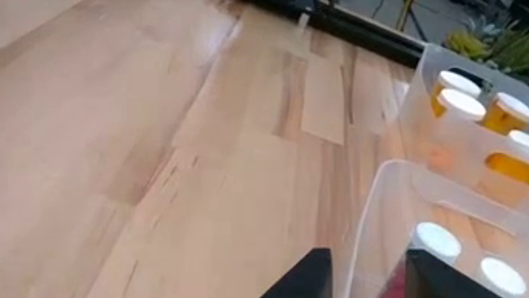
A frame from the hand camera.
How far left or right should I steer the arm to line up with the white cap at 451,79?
Right by 12 cm

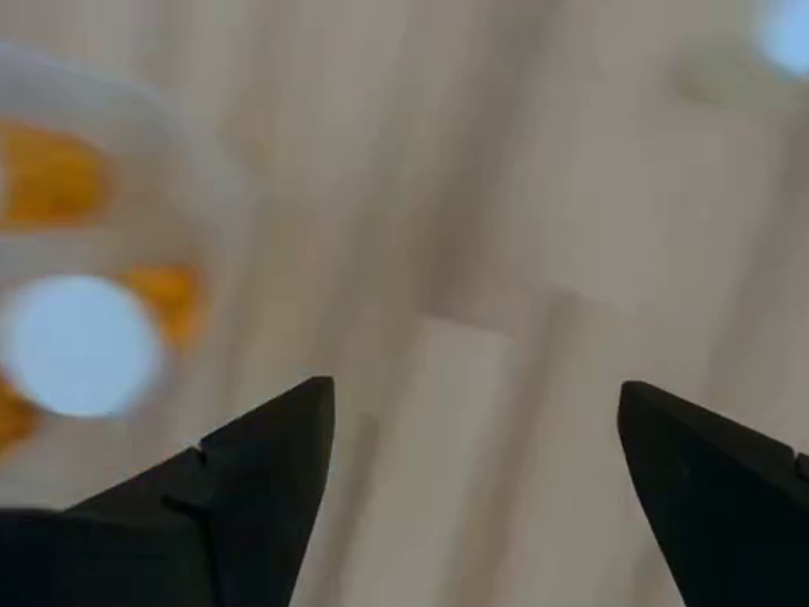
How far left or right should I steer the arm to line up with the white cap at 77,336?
Left by 12 cm

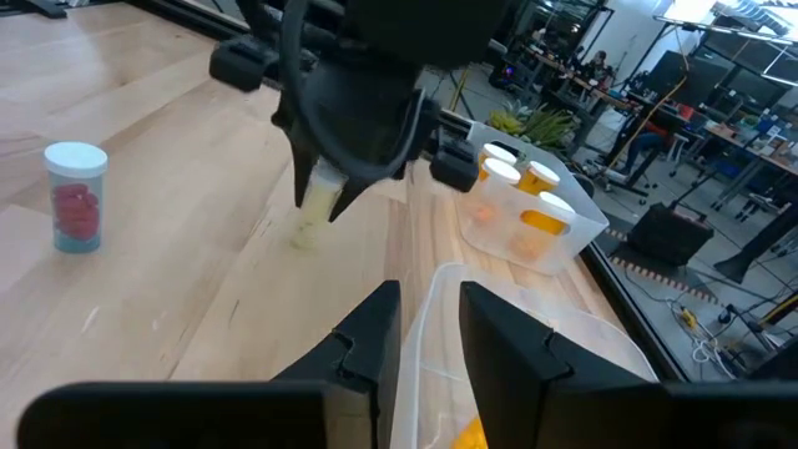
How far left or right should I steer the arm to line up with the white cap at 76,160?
Left by 18 cm

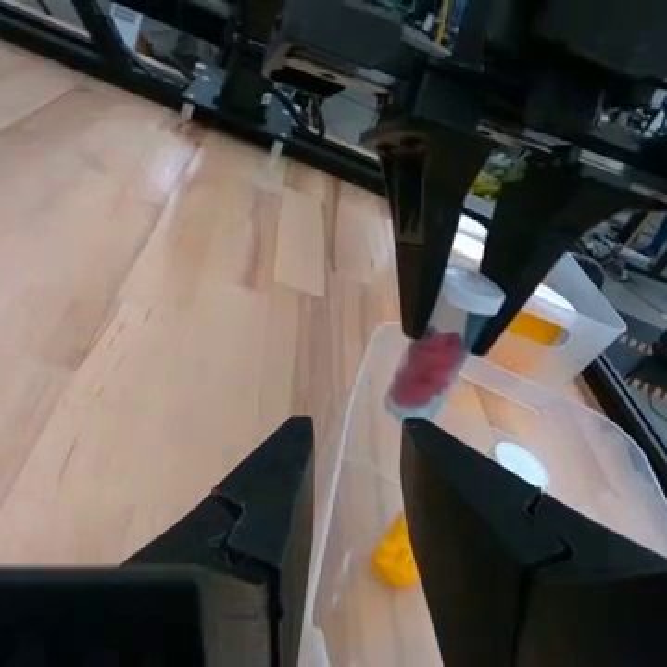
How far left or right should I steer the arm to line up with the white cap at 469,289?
Right by 5 cm

